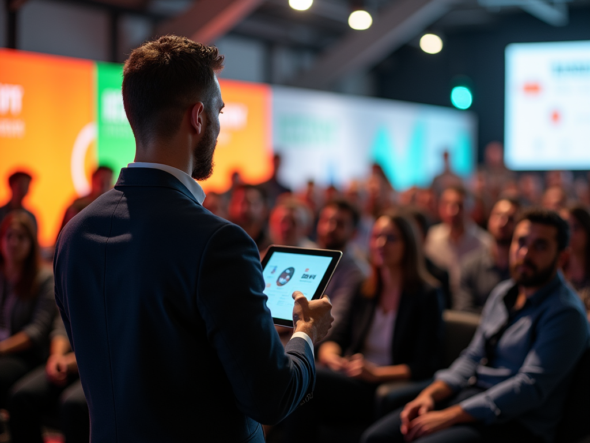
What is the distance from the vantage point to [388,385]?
2.73 metres

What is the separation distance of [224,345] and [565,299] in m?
1.74

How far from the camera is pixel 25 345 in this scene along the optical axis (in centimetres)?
329

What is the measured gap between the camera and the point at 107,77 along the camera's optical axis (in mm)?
7039

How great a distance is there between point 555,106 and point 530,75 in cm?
82

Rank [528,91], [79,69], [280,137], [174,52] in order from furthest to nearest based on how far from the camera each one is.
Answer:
[528,91] → [280,137] → [79,69] → [174,52]

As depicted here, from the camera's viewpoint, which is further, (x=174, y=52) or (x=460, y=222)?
(x=460, y=222)

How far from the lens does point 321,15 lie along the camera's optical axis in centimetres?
1143

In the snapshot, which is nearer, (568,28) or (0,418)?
(0,418)

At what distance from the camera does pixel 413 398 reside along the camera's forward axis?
8.84 feet

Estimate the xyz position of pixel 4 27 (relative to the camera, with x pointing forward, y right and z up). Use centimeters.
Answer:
(742, -357, 238)

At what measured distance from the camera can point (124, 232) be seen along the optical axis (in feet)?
3.84

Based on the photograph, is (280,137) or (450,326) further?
(280,137)

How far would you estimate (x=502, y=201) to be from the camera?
13.7 feet

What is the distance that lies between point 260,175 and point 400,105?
14.4 feet

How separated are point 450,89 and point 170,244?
14.4 meters

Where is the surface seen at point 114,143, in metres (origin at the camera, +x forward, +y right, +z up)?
(7.10, -2.12, 0.91)

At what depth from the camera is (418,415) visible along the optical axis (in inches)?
98.5

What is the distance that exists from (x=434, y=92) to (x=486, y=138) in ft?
5.49

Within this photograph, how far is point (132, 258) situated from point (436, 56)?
47.9ft

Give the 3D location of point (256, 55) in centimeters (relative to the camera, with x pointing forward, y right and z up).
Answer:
(1148, -74, 315)

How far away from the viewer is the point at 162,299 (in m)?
1.11

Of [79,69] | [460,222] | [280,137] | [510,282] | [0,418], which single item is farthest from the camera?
[280,137]
